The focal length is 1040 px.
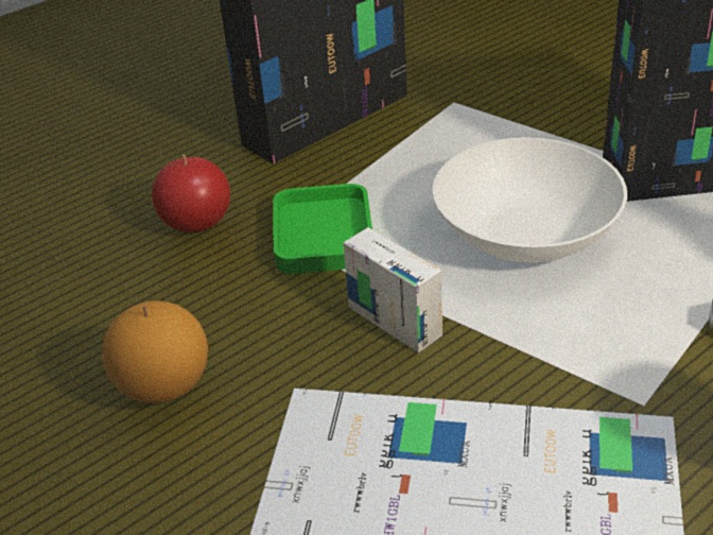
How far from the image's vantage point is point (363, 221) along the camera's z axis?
1.002 metres

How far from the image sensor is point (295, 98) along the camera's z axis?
1.077 meters

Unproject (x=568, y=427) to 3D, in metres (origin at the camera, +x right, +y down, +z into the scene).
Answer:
(0.161, 0.122, 0.784)

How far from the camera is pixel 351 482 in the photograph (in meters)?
0.756

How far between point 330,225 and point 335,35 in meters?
0.215

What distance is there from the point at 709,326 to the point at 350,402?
304 mm

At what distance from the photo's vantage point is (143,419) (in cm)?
81.9

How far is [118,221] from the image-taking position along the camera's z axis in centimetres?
103.4

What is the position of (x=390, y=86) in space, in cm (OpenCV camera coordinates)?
(3.9, -20.4, 116.9)

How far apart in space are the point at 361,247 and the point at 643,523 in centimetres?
31.1

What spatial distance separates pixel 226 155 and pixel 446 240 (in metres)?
0.282

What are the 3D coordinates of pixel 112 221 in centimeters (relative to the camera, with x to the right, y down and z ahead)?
(-24.1, -4.6, 103.4)

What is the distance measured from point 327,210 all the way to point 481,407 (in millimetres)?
297

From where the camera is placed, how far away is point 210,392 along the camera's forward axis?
2.751 feet

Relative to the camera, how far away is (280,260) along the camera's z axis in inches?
37.18

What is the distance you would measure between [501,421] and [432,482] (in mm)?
79

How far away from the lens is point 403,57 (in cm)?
116.2

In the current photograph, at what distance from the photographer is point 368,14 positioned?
1.095 meters
